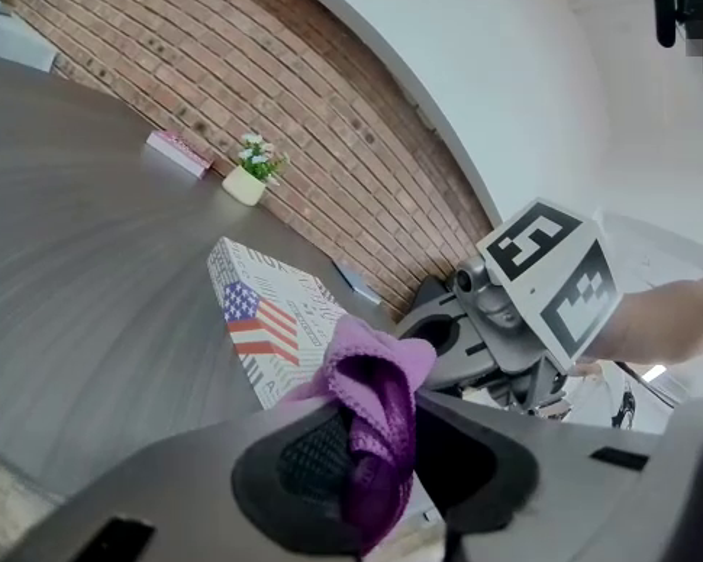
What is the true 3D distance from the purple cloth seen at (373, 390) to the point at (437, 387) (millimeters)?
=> 54 mm
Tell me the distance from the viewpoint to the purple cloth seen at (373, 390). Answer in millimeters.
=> 96 mm
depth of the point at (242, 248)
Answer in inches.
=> 9.4 in
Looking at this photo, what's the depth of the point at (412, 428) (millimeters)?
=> 86 mm
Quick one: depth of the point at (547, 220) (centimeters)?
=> 10.0 cm
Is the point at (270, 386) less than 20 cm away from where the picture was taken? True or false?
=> true
